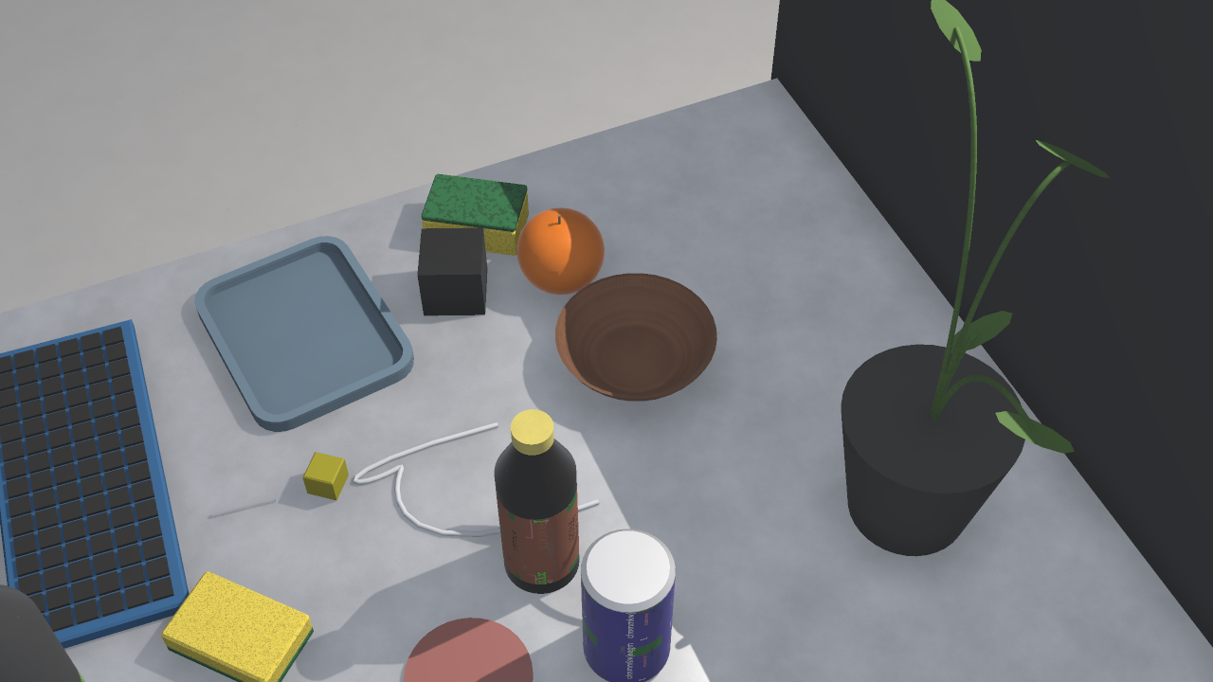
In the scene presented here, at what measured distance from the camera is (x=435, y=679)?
42.79 inches

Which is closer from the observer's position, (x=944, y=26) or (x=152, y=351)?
(x=944, y=26)

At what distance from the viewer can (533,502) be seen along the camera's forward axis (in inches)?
40.77

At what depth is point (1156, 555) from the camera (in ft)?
3.732

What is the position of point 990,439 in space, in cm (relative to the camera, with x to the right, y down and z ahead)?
(28.4, 7.3, 107.6)

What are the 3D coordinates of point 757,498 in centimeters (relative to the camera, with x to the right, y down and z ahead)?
(12.3, 12.9, 119.1)

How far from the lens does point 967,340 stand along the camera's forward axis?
1.040m

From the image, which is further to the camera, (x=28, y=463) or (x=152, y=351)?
(x=152, y=351)

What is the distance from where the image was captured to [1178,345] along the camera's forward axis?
1027 millimetres

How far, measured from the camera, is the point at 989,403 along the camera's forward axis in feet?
3.601

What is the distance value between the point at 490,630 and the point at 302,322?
1.169 ft

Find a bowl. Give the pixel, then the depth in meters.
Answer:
[636,336], 1.292 meters

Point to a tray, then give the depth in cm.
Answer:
(303, 332), 129.7 cm

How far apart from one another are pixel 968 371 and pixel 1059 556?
174 millimetres

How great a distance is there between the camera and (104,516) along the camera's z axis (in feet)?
3.810

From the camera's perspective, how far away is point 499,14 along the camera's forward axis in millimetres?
2661

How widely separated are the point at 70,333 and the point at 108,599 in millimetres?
292

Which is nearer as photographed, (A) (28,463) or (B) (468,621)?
(B) (468,621)

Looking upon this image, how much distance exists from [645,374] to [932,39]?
0.370 m
